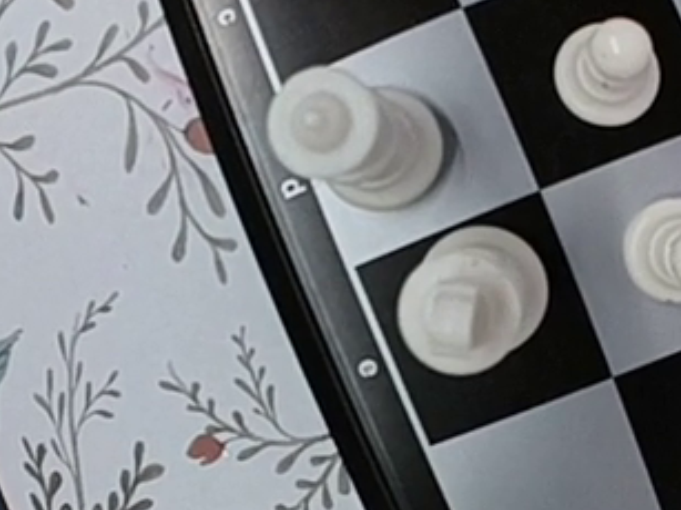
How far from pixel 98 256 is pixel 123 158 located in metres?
0.020

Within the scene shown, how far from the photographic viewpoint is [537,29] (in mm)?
112

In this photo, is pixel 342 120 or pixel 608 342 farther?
pixel 608 342

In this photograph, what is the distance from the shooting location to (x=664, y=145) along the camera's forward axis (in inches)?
4.24

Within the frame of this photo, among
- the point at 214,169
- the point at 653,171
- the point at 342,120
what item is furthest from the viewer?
the point at 214,169

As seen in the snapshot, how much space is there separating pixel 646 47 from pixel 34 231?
0.407 ft

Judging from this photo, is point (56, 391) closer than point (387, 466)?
No

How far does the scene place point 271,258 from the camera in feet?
0.410

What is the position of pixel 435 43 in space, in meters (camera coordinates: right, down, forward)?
(0.014, -0.033, 0.116)

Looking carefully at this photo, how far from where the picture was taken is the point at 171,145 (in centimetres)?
14.6

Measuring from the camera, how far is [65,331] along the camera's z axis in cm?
15.4

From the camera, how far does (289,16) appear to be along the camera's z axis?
0.121 meters

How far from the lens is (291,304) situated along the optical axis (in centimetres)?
12.5

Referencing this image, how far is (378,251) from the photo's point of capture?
0.119 m

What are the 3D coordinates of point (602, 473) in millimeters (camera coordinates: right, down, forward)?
(42, 35, 112)

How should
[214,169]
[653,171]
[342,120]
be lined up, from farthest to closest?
[214,169] → [653,171] → [342,120]

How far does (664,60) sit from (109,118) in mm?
105

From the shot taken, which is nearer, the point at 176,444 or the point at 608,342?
the point at 608,342

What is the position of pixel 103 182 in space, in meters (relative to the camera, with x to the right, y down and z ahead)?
(-0.049, -0.015, 0.150)

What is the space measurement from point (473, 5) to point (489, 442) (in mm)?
70

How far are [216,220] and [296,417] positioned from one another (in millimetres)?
40

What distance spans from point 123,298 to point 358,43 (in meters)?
0.070

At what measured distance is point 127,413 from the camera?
0.151 m
